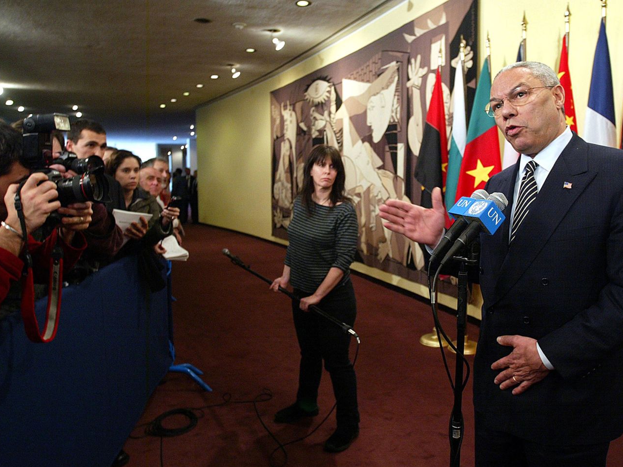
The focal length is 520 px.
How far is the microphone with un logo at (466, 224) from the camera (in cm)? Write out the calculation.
Edges: (434, 249), (507, 202)
Physical size ≈ 19.5 cm
Size in the image = √((507 − 434)² + (249 − 202)²) = 87 px
Distance = focal length × physical size ÷ size in the image = 520 × 19.5 ÷ 87 = 116.6 cm
